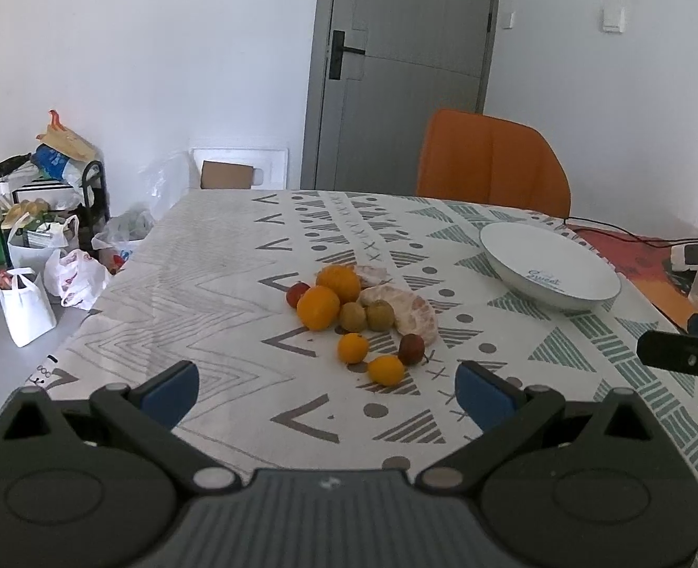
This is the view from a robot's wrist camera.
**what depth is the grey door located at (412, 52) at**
Around 161.7 centimeters.

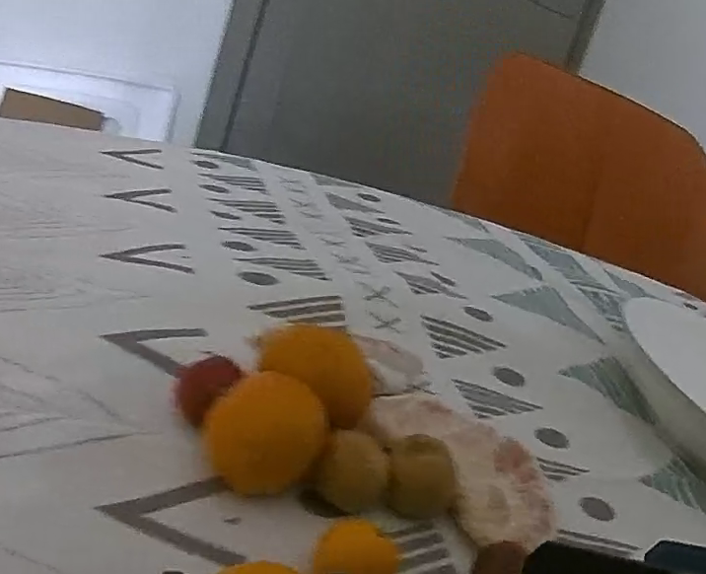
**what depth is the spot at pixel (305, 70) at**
Around 173.0 centimeters.

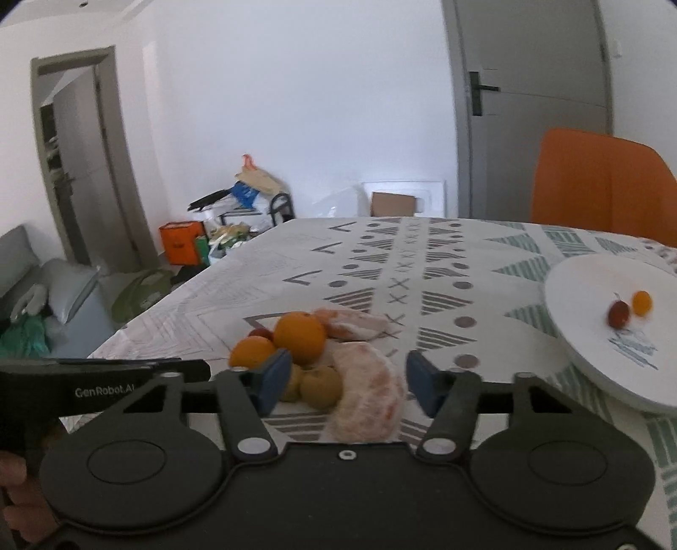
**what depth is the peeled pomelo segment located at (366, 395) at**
Around 18.9 centimeters.

